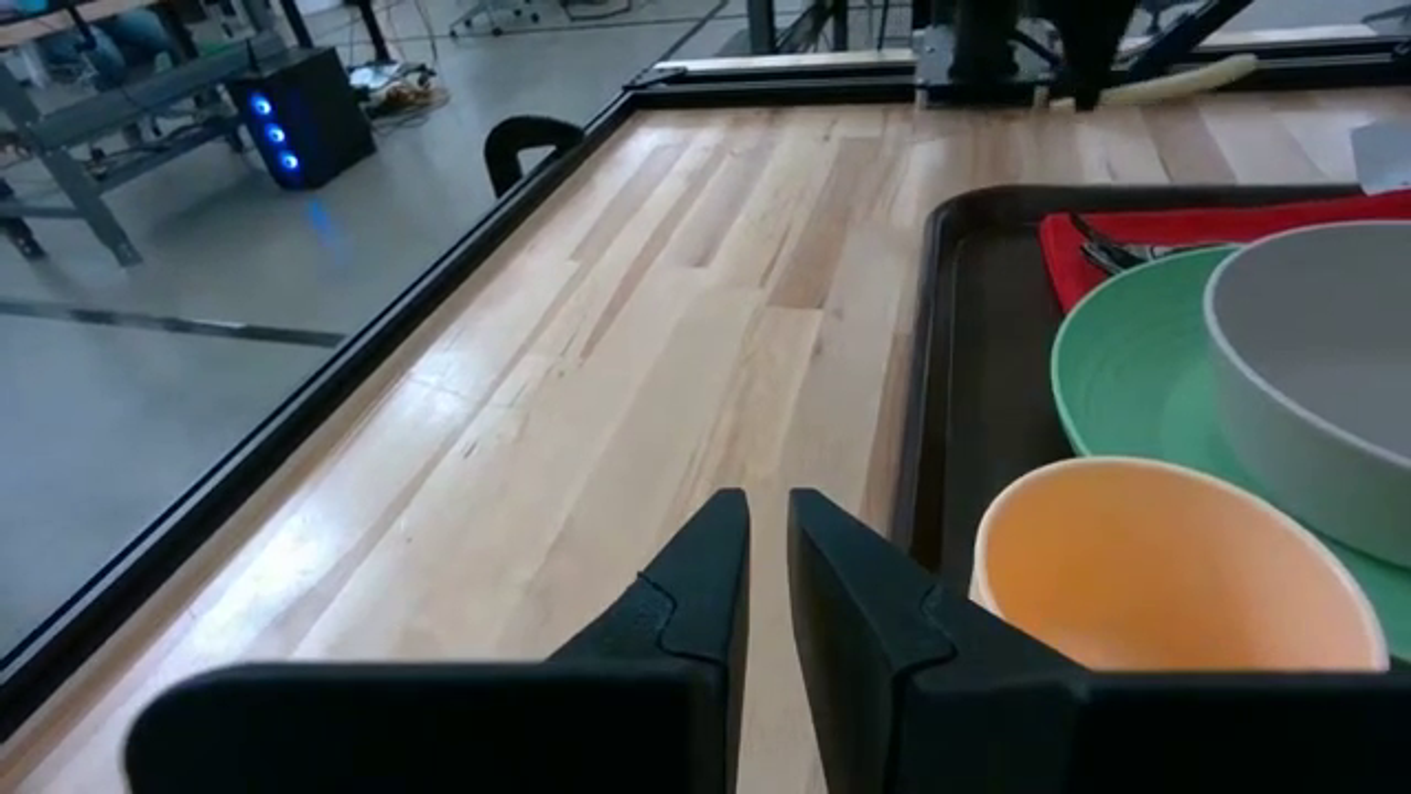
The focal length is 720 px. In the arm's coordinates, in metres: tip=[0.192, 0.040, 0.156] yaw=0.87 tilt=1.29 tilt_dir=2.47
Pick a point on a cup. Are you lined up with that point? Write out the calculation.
Cup: pixel (1143, 565)
Going straight down, the gripper lands: below the image
Error right in the image: about 0.112 m
Error up in the image: about 0.070 m
Image right, in the arm's axes = (cos(yaw), sin(yaw)) = (cos(0.87), sin(0.87)) = (0.645, 0.764)
Image up, in the arm's axes = (-sin(yaw), cos(yaw)) = (-0.764, 0.645)
Move = error right * image right + error up * image up = 0.112 * (0.645, 0.764) + 0.070 * (-0.764, 0.645) = (0.019, 0.131) m
New position = tip + move = (0.192, 0.040) + (0.019, 0.131) = (0.211, 0.171) m
Distance to move = sqrt(0.019^2 + 0.131^2) = 0.132 m
Lined up (within 0.02 m)? 0.132 >= 0.02, so no
